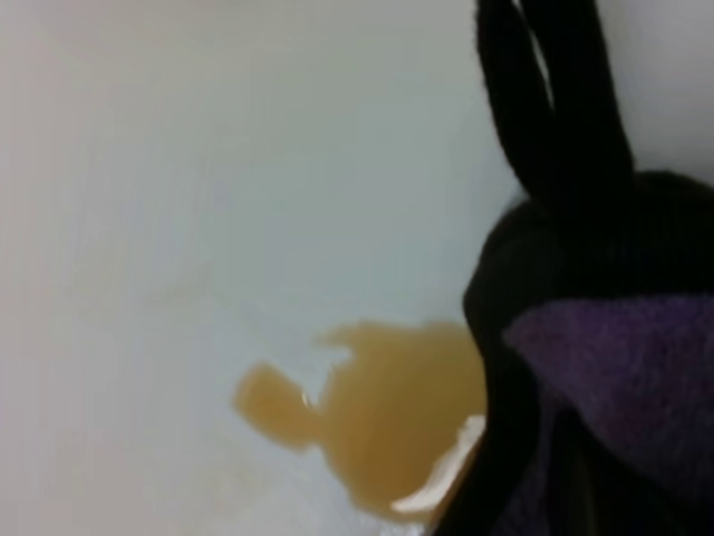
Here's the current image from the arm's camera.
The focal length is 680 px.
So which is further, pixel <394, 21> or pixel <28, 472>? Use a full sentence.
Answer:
Of pixel <394, 21> and pixel <28, 472>, the camera is farther from pixel <28, 472>.
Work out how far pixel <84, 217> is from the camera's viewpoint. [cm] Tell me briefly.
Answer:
The z-distance from the camera to pixel <84, 217> is 15.9 centimetres.
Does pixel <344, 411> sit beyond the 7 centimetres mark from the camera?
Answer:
Yes.
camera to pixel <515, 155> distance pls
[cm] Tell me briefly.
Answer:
The photo places pixel <515, 155> at a depth of 12.6 centimetres.
